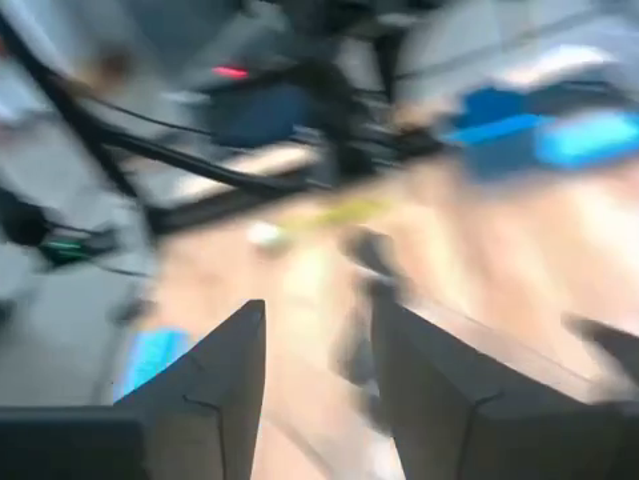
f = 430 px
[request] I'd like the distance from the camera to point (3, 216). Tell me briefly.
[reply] That's 69.8 centimeters.
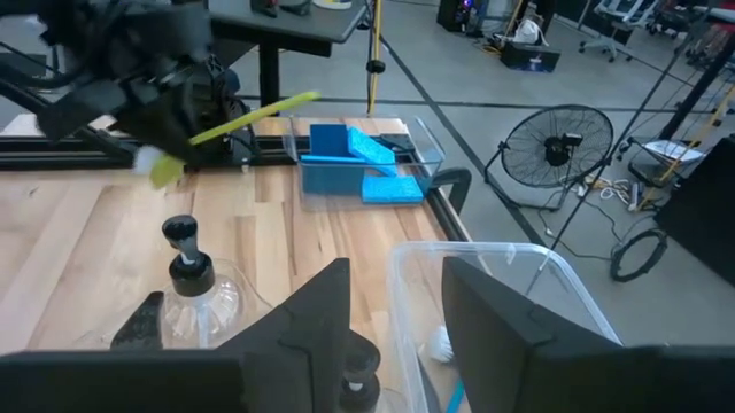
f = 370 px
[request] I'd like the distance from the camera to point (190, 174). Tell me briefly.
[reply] That's 62.7 centimeters.
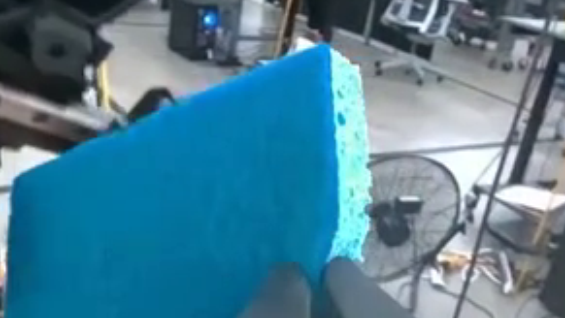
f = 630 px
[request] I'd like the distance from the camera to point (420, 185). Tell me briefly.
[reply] That's 218.5 centimeters.
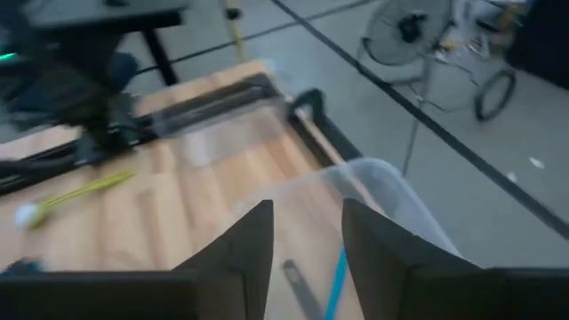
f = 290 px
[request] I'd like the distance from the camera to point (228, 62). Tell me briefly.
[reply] That's 242.5 centimeters.
